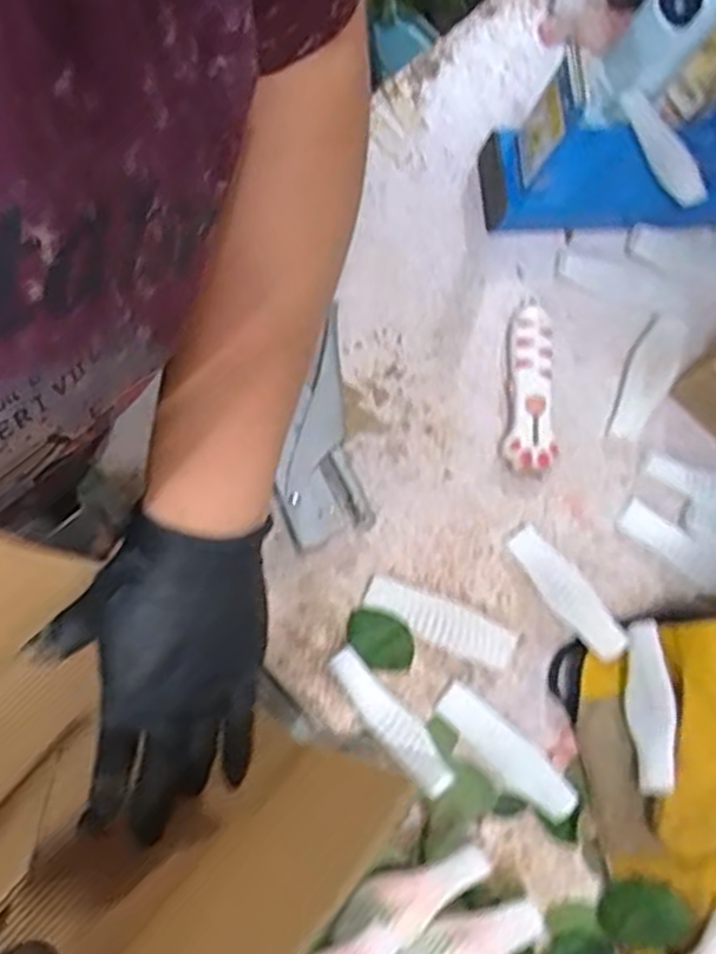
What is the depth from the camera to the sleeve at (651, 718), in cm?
46.0
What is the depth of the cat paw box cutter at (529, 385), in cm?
52.5
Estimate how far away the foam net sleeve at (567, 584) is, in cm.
49.4
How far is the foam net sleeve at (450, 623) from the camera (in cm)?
48.6
